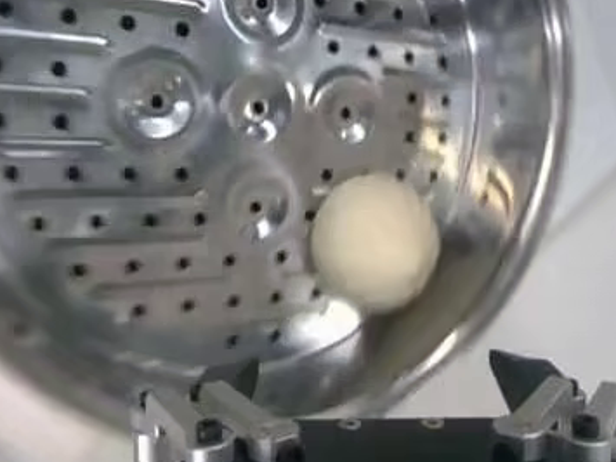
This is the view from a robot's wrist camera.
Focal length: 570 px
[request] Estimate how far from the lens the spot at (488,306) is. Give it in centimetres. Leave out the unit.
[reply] 30.3
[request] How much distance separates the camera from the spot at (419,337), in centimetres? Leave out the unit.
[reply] 30.6
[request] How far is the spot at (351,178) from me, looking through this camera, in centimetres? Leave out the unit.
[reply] 31.8
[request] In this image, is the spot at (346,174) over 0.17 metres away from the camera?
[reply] Yes
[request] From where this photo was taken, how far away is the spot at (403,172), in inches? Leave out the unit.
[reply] 13.1
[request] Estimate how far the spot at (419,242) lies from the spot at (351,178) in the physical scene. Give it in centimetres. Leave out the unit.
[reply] 5.2
